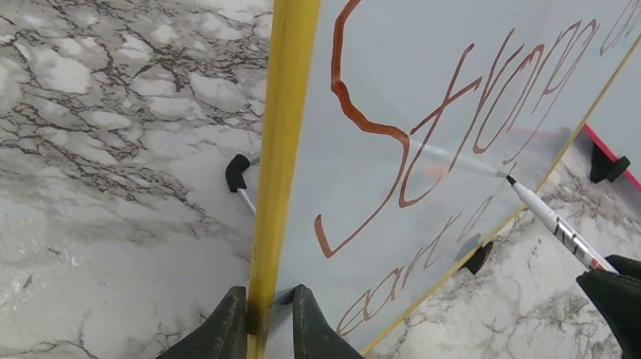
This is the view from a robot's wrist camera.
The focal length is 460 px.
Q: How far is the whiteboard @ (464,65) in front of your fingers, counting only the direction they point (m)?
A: about 0.040 m
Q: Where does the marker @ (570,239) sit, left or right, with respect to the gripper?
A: right
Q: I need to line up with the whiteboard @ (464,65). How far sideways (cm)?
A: right by 5.7 cm
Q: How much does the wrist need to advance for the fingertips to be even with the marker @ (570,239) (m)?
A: about 0.086 m
